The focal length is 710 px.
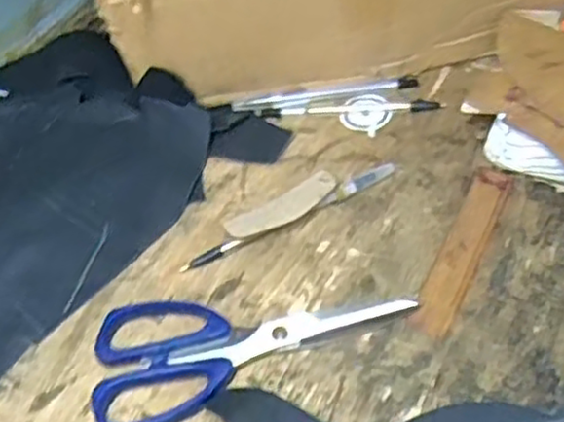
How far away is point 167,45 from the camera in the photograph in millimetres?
509

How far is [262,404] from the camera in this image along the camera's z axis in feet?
1.269

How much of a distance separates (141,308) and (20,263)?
10.1cm

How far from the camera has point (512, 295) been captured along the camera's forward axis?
1.378 ft

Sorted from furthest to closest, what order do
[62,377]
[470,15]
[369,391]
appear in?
1. [470,15]
2. [62,377]
3. [369,391]

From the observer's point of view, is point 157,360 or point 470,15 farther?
point 470,15

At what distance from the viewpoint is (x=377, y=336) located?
41.9 centimetres

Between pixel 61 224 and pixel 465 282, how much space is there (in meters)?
0.278

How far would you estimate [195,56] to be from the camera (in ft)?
1.706

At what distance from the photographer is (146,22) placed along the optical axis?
48.9 centimetres

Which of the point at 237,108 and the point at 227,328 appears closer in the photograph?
the point at 227,328

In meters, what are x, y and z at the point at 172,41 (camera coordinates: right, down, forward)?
(-0.076, -0.120, 0.505)

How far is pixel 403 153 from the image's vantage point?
510 millimetres

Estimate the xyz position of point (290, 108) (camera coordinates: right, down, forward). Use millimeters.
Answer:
(7, -80, 554)

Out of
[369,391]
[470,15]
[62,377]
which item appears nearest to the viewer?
[369,391]

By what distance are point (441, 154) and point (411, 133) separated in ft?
0.100

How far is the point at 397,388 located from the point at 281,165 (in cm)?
19.4

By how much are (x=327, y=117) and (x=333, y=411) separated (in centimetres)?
23.5

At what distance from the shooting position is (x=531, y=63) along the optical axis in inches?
19.02

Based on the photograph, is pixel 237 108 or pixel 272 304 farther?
pixel 237 108

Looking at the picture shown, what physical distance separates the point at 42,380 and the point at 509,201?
312 millimetres

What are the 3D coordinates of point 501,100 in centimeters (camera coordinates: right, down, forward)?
(15.2, -7.7, 48.1)

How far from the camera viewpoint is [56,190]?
531mm
